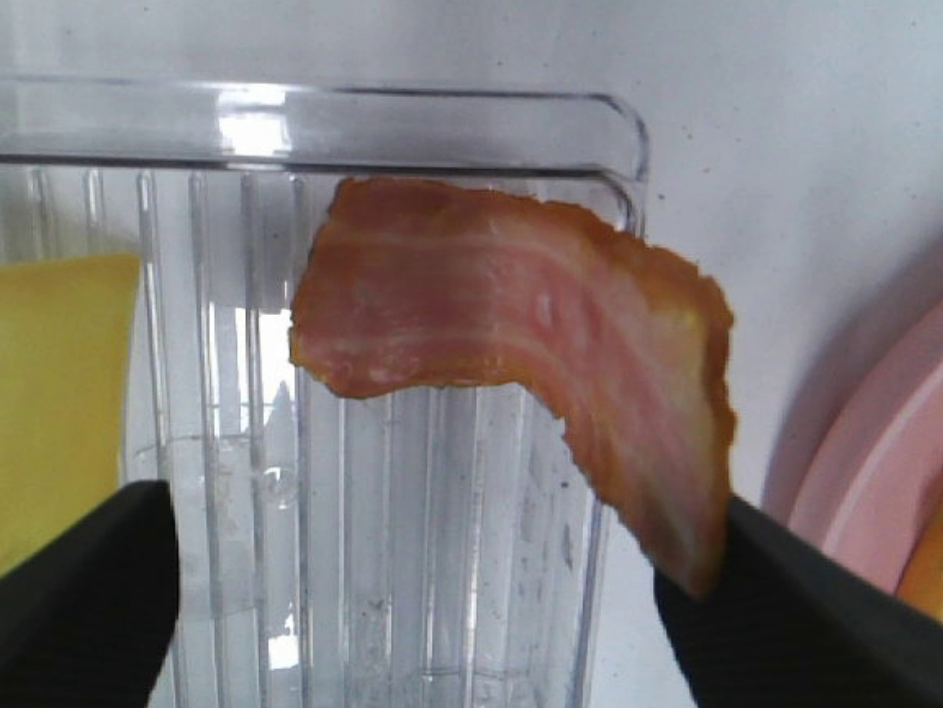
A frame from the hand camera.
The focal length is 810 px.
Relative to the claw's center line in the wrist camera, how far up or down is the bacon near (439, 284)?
1.8 centimetres up
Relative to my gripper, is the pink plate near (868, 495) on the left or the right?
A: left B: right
B
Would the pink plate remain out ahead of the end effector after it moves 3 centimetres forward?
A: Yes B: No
A
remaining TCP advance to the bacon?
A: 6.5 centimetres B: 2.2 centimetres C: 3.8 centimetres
A
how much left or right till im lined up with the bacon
0.6 centimetres to the right
